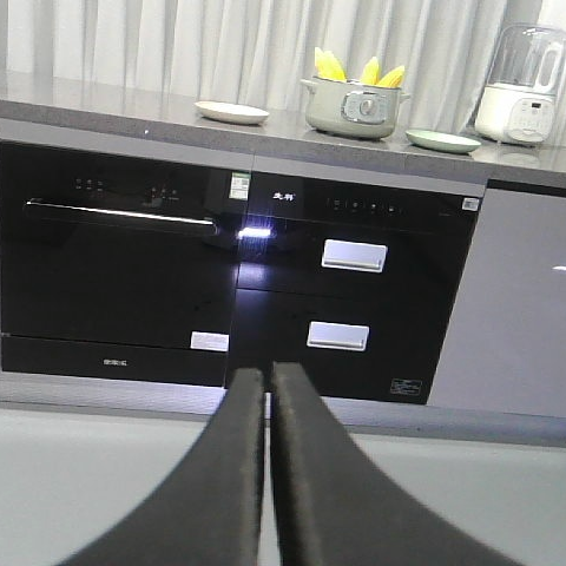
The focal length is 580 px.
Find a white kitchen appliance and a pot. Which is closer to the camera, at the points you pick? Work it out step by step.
White kitchen appliance: at (517, 109), depth ≈ 181.3 cm
Pot: at (351, 109), depth ≈ 157.7 cm
Compare the depths: 157.7 < 181.3
Closer: pot
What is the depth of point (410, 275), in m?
1.557
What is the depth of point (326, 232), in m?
1.492
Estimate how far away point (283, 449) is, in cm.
9.5
